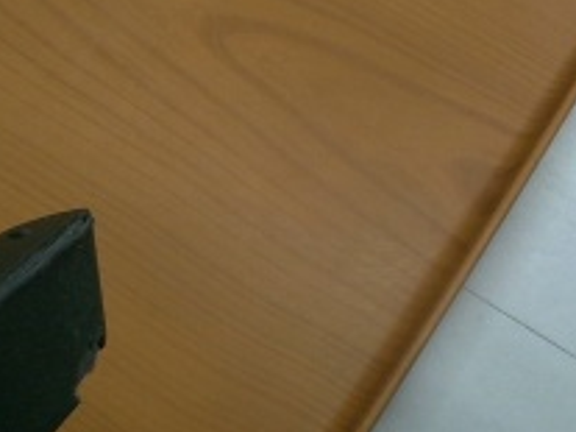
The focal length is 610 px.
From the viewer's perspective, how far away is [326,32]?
0.211 m

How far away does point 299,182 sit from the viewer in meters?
0.191

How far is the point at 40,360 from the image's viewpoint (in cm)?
7.9

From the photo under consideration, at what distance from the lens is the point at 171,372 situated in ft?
0.567

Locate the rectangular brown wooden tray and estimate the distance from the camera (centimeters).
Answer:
[173, 68], 21.0 centimeters

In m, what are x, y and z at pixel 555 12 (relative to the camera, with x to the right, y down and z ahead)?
(0.097, -0.073, 0.208)

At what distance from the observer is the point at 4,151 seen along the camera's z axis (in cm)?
20.2

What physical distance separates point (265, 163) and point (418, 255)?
5.6 centimetres

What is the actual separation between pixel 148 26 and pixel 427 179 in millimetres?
112

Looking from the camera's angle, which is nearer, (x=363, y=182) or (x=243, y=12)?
(x=363, y=182)

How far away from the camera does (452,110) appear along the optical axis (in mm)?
196

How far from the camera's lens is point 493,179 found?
18.6cm

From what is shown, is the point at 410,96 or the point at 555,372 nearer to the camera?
the point at 555,372

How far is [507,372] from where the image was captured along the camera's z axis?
167 millimetres

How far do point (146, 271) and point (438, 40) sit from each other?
124 millimetres

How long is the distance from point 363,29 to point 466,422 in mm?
133

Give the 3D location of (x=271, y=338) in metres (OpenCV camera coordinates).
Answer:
(-0.004, 0.035, 0.174)

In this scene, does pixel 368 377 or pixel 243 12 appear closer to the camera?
pixel 368 377
